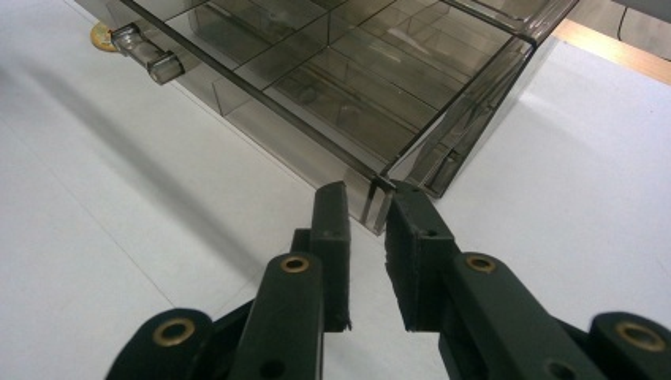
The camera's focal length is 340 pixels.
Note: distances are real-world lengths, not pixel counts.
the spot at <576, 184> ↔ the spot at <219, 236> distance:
0.227 metres.
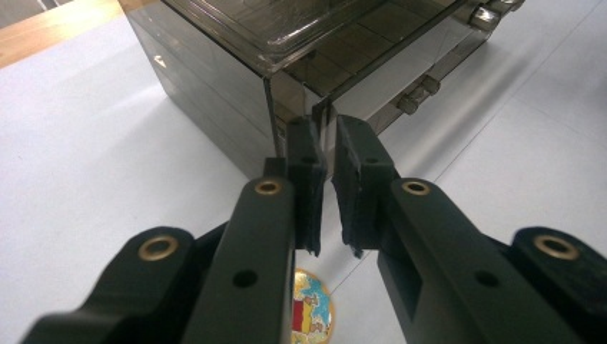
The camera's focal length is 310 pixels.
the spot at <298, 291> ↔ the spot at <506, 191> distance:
0.139 metres.
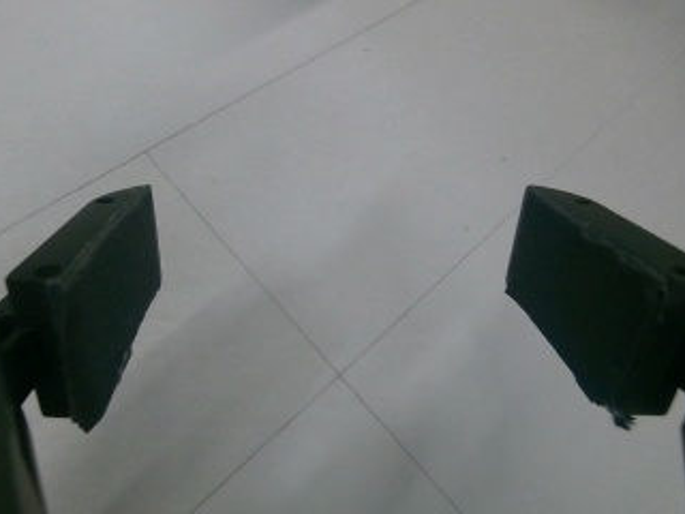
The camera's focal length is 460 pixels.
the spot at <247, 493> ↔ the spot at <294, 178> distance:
0.092 metres.
